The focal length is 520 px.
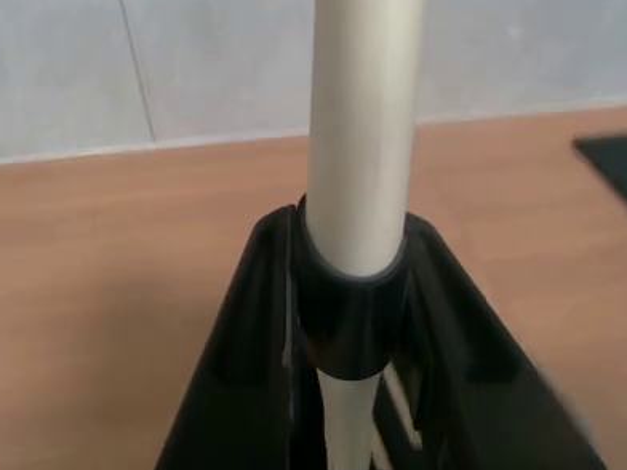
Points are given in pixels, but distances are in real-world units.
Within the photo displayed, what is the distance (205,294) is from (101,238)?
127 millimetres

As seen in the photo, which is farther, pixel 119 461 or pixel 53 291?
pixel 53 291

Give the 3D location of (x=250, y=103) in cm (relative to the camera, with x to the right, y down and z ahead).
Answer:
(-7.7, -16.3, 64.0)

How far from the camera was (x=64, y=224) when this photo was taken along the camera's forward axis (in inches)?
19.83

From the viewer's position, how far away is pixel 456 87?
2.228 ft

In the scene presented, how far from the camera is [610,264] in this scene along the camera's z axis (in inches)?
20.33

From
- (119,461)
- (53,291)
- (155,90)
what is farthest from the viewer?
(155,90)

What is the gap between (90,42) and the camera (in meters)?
0.550

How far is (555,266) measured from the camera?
1.687 ft

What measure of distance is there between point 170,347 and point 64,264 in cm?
14.0

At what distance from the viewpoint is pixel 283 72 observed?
2.035 ft

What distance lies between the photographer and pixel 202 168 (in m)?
0.582

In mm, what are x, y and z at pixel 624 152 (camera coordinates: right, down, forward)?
(387, -102, 641)

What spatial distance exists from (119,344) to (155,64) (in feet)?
1.086

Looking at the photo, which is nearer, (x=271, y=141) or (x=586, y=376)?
(x=586, y=376)

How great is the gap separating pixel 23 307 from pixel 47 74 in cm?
27.8

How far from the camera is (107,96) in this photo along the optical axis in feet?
1.973
